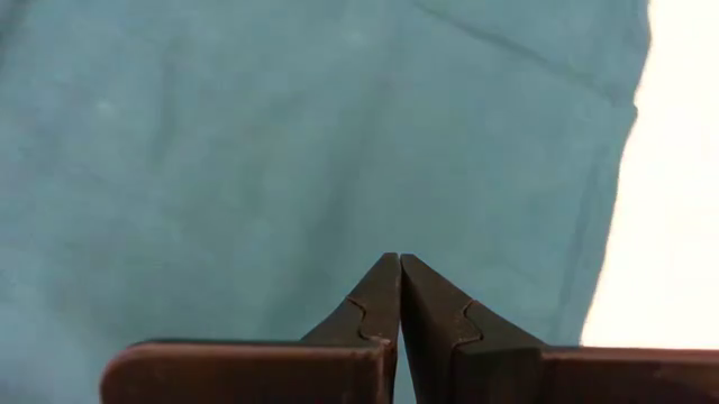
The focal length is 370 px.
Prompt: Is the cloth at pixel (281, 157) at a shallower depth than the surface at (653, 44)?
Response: yes

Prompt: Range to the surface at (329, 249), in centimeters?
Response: 13.0

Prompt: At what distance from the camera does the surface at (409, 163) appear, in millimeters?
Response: 139

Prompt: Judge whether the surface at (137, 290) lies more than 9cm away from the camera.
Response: yes

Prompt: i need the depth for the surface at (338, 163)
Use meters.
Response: 0.134

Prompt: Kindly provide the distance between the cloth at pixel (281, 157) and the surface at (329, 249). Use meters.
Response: 0.037

